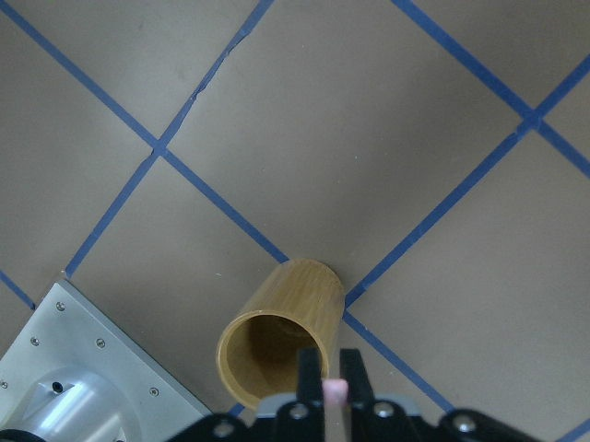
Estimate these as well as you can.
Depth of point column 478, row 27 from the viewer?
346 millimetres
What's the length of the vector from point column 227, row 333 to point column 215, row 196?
168 millimetres
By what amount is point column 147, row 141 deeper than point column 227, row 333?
133 millimetres
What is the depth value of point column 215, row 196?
420 millimetres
